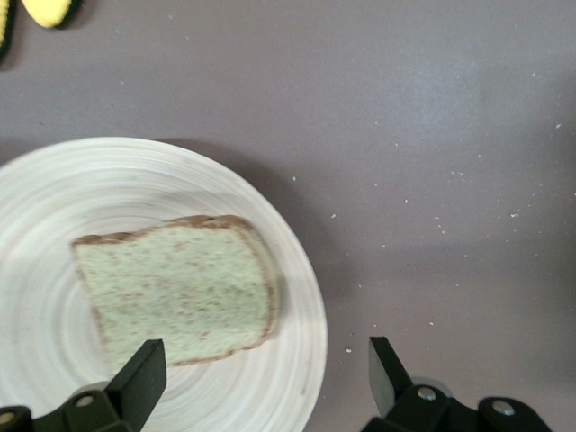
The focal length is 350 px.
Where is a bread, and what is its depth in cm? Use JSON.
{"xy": [180, 288], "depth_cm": 23.7}
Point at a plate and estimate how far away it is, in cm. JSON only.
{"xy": [108, 180], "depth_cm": 24.6}
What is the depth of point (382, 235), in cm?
27.8
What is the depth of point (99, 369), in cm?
28.2
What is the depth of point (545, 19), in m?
0.240
